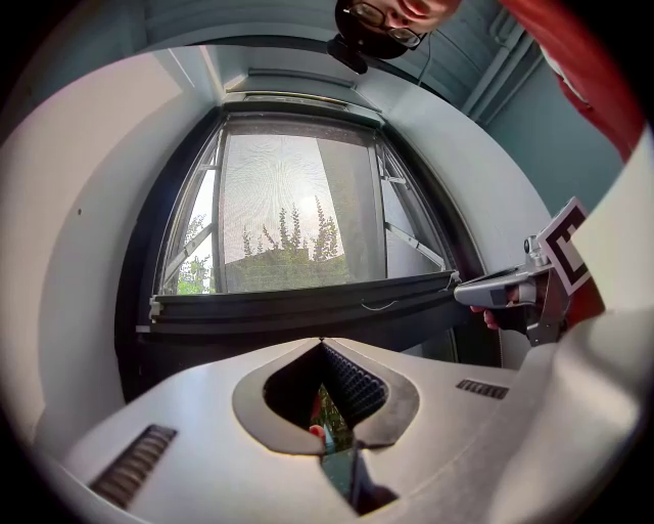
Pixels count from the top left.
Can you measure the spot at 255,173 to the spot at 273,337, in inches? Number only.
=> 23.2
What's the 3D distance the insect screen seen at 297,206 to the spot at 428,253, in inches? Number only.
=> 19.6
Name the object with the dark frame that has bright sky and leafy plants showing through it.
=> It is a window.
how far away is the insect screen seen at 297,206 from the camera in this shot
(in inches) Number only.
=> 22.6
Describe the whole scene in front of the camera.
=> A wide fisheye view looks towards a dark-framed window set in a pale recess, with greenery and a bright sky outside. A person with glasses and a red top leans in from the upper right, and a handheld device with a square black-and-white marker is visible on the right. The pale body of the gripper fills the bottom of the view.
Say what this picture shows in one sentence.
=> It shows a fisheye view of a dark-framed window with plants outside, while a person in red leans in beside a handheld device.
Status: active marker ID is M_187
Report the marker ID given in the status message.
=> M_187
What's the depth to the spot at 321,250, in inches? Number only.
=> 23.7
